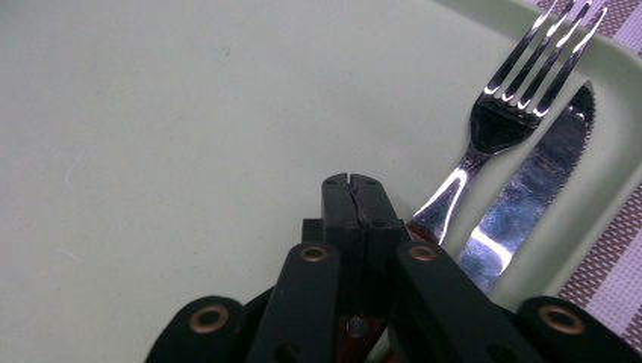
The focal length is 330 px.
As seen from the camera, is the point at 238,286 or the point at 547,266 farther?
the point at 238,286

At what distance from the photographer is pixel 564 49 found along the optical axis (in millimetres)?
126

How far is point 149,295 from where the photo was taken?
0.126 m

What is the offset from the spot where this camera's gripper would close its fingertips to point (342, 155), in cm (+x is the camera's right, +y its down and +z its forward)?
(0.0, -1.7, 2.1)

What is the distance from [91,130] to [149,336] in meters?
0.104

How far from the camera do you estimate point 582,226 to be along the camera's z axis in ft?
0.334

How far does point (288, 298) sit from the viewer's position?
57 millimetres

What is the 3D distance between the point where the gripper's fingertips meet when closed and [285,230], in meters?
0.029

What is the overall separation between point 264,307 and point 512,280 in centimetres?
8.3

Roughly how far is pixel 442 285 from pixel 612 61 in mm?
124

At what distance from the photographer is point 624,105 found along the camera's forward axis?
0.119 metres

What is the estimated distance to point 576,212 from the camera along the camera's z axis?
0.355 ft

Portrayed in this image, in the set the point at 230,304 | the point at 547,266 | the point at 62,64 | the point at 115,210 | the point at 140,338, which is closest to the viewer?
the point at 230,304

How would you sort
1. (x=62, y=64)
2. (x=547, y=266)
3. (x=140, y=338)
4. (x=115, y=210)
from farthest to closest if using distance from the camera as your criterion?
(x=62, y=64) > (x=115, y=210) > (x=140, y=338) > (x=547, y=266)

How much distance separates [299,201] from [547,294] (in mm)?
85

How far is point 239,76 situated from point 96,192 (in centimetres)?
8.4

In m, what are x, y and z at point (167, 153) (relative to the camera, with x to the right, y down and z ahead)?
(-0.069, -0.012, 0.148)

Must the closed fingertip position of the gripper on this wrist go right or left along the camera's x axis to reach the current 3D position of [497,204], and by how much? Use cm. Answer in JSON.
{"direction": "right", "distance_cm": 5.2}

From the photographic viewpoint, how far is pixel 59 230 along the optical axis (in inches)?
5.64

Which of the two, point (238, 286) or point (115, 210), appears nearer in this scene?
point (238, 286)

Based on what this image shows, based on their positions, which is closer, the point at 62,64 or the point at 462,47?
the point at 462,47

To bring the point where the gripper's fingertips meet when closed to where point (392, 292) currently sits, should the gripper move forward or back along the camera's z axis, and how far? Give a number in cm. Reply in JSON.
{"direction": "back", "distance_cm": 3.9}

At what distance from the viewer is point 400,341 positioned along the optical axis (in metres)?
0.068

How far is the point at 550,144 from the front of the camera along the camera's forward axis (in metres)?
0.118

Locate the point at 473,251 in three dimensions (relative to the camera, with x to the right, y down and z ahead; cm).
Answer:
(5.1, 2.4, 10.9)

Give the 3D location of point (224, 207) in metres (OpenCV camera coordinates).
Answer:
(-0.039, 0.011, 0.134)

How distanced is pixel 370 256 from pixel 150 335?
0.095 m
